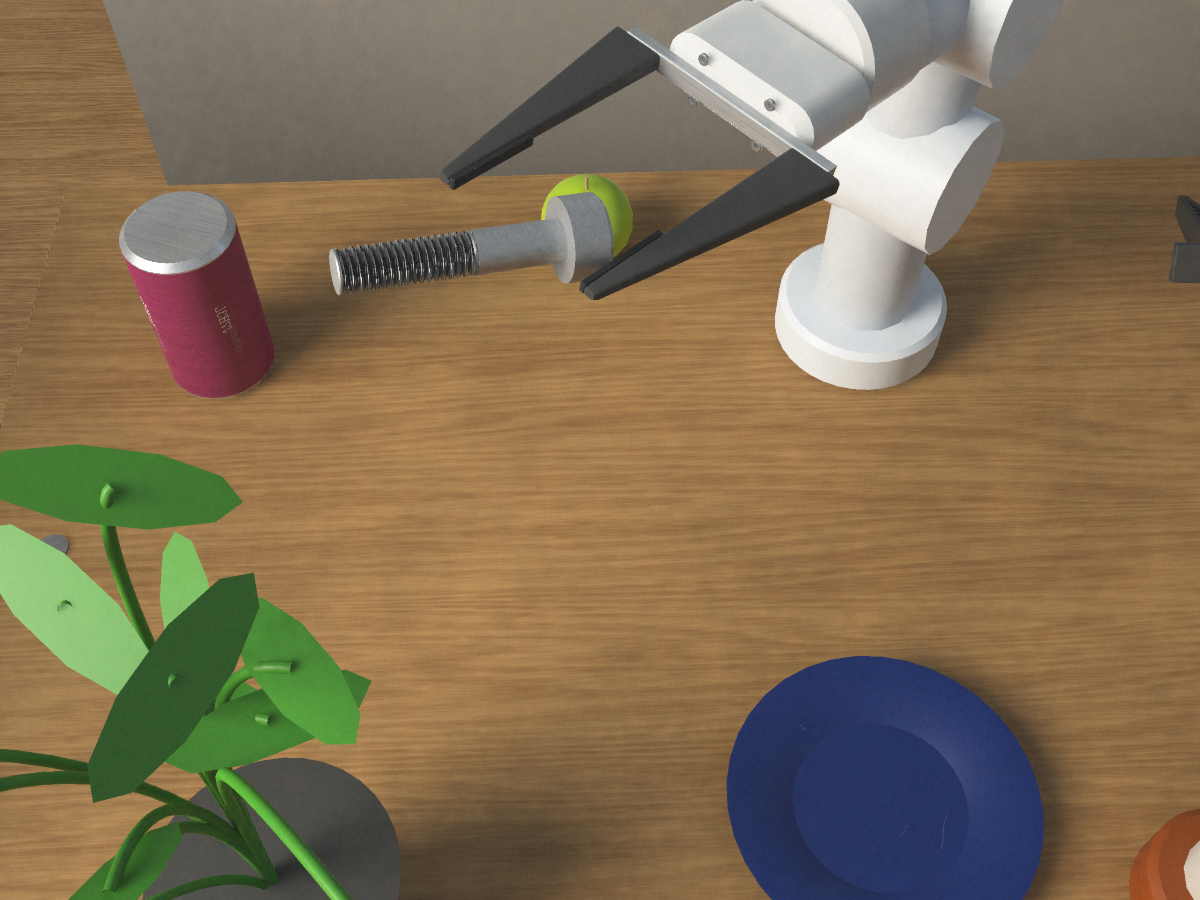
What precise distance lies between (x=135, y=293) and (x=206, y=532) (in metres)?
0.21

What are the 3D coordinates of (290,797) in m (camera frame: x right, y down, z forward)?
(-0.137, 0.154, 0.589)

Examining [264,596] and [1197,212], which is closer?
[1197,212]

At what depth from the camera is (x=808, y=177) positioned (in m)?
0.50

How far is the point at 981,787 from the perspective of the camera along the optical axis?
0.69m

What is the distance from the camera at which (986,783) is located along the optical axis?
0.69m

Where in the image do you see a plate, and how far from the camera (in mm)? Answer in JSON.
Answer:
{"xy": [882, 789], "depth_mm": 689}

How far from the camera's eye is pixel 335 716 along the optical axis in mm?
380

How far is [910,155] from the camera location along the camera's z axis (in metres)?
0.71

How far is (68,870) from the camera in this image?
66.9cm

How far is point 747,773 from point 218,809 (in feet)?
0.86

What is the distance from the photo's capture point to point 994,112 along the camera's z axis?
121.4 cm

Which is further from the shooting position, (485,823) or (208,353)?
(208,353)

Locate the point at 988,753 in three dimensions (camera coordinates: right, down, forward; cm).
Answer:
(20.2, 15.8, 69.3)

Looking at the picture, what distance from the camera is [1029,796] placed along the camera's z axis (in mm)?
677

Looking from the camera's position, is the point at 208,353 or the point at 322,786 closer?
the point at 322,786

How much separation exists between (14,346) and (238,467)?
3.844ft

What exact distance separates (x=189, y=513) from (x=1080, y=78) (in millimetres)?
1048
